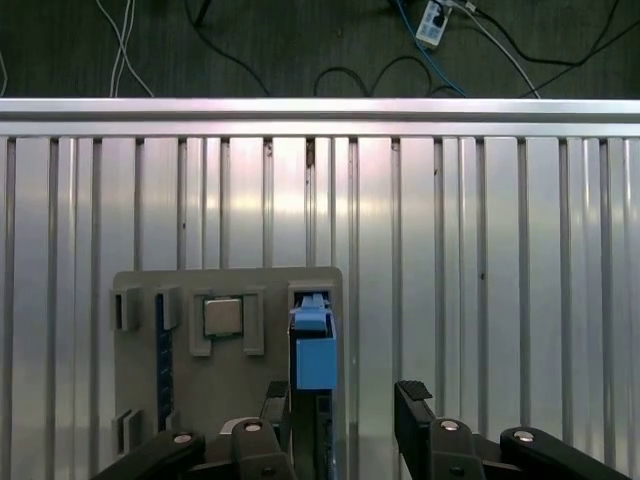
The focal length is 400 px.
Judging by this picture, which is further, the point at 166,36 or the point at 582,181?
the point at 166,36

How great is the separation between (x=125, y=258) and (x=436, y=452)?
34.2cm

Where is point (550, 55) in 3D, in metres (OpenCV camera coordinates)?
(0.735, -0.598, 1.239)

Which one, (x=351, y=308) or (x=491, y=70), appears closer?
(x=351, y=308)

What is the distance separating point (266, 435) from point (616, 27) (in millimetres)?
1667

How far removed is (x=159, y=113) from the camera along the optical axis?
14.57 inches

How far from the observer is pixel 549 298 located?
370mm

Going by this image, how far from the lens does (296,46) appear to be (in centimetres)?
121.8

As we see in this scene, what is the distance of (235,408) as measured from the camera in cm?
35.5

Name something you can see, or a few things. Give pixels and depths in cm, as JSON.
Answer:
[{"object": "chip", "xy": [222, 316], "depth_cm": 34.8}, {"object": "disk", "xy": [315, 350], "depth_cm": 20.6}]

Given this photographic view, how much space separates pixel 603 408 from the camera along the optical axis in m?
0.368

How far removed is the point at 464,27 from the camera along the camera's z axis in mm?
1230

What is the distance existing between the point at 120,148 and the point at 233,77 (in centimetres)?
94.9

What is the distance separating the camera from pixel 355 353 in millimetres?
366

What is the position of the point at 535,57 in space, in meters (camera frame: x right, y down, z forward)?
(0.687, -0.590, 1.238)

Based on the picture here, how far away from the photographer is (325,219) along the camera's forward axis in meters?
0.369

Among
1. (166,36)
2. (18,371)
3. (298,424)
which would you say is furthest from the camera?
(166,36)

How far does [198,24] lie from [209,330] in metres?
1.188
